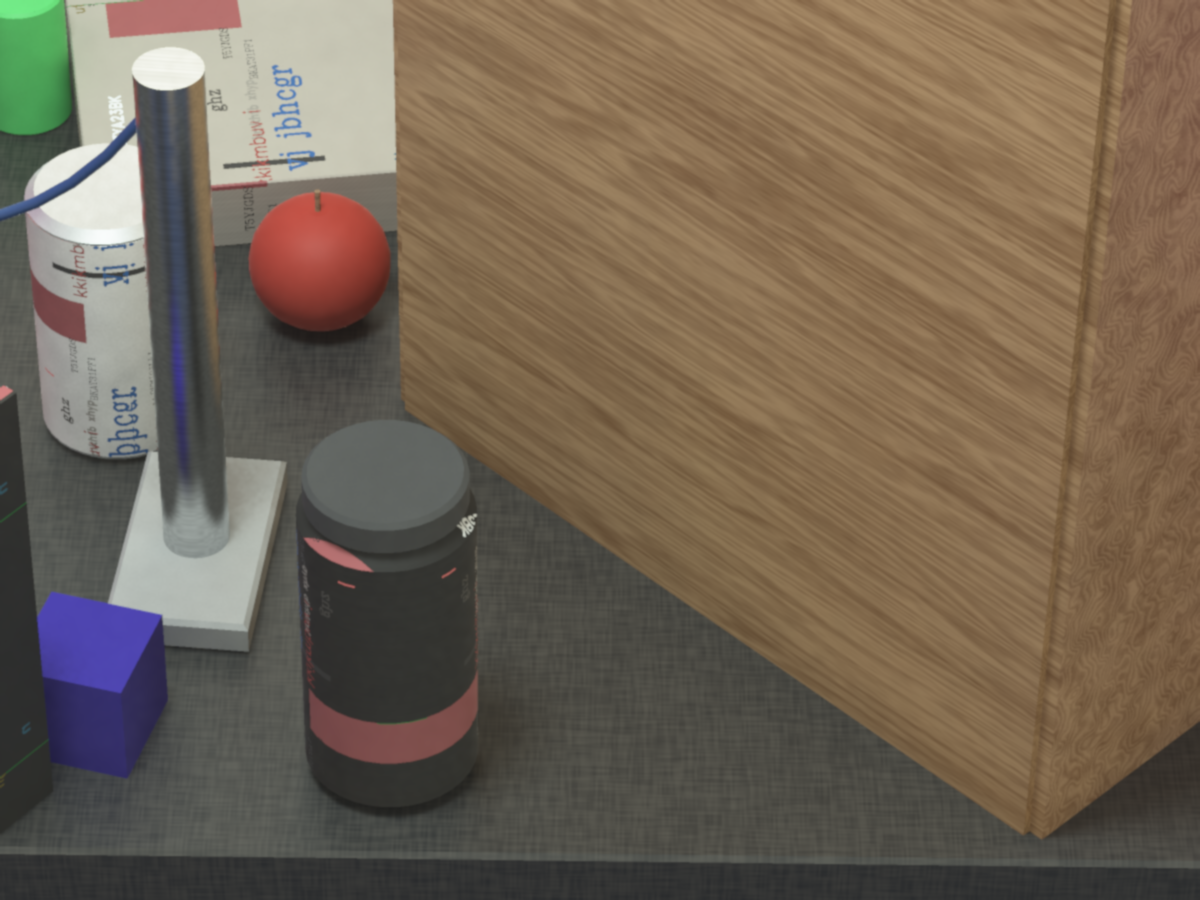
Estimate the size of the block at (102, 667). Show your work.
Real size ≈ 6.8 cm
Endpoints: (98, 601), (110, 774)
Size in pixels = √((110 - 98)² + (774 - 601)²) = 173 px
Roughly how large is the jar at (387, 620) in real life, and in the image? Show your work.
Real size ≈ 15.5 cm
Endpoints: (385, 420), (389, 806)
Size in pixels = √((389 - 385)² + (806 - 420)²) = 386 px
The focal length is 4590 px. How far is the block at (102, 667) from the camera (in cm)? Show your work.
Depth = focal length × real size / size in pixels = 4590 × 6.8 / 173 = 180.4 cm
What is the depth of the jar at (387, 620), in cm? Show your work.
Depth = focal length × real size / size in pixels = 4590 × 15.5 / 386 = 184.3 cm
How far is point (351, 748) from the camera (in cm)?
174.7
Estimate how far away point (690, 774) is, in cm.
178.7
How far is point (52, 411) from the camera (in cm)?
191.9
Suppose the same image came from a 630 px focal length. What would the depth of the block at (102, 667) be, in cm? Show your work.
Depth = focal length × real size / size in pixels = 630 × 6.8 / 173 = 24.8 cm
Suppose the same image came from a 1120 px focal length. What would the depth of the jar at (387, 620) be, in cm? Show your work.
Depth = focal length × real size / size in pixels = 1120 × 15.5 / 386 = 45.0 cm
